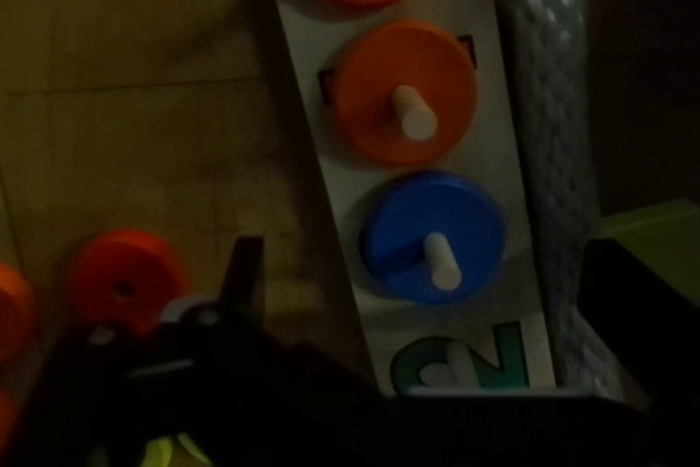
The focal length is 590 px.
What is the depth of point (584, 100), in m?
0.151
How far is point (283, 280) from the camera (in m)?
0.192
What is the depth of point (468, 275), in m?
0.161
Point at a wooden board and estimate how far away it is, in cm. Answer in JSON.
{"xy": [308, 42], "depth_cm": 15.4}
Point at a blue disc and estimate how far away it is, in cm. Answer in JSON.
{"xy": [400, 228], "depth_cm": 15.8}
